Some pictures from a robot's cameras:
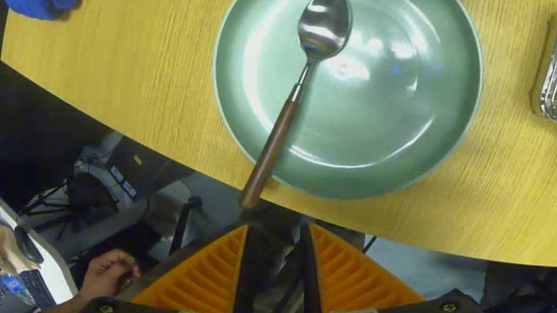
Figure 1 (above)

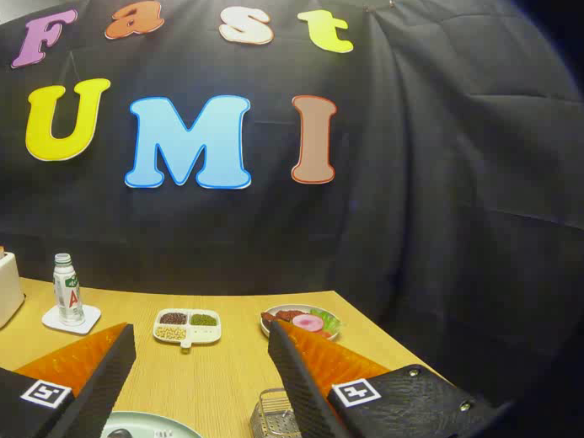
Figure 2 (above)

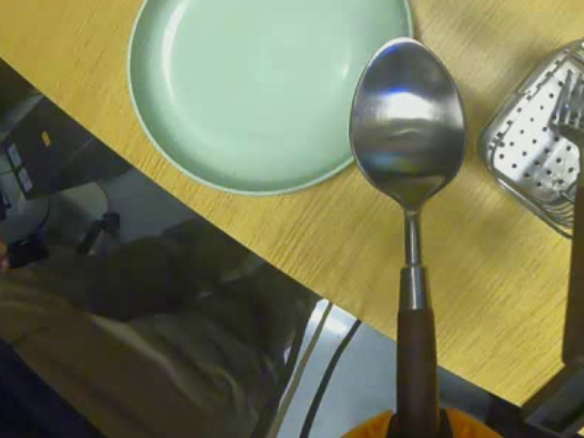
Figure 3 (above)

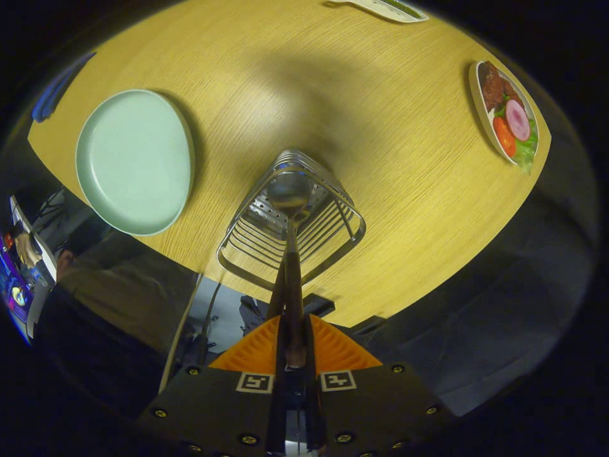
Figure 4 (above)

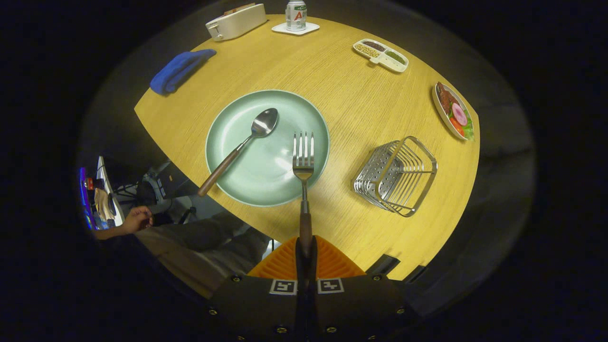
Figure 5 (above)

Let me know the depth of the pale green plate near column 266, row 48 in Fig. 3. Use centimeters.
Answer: Depth: 31.5 cm.
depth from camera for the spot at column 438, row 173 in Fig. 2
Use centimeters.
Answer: 79.7 cm from the camera.
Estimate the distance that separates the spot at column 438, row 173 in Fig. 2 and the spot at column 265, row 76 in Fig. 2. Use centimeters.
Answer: Straight line: 63.5 cm.
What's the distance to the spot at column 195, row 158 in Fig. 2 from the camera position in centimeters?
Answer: Roughly 70.1 cm.
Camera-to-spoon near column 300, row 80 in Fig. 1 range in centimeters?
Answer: About 24.2 cm from the camera.
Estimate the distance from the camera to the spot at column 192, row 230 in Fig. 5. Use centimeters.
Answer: Looks like 33.5 cm.
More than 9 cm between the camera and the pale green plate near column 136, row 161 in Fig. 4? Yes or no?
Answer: Yes.
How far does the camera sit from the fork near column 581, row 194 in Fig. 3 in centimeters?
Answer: Estimated at 18.9 cm.
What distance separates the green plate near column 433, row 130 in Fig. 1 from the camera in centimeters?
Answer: Maybe 22.6 cm.
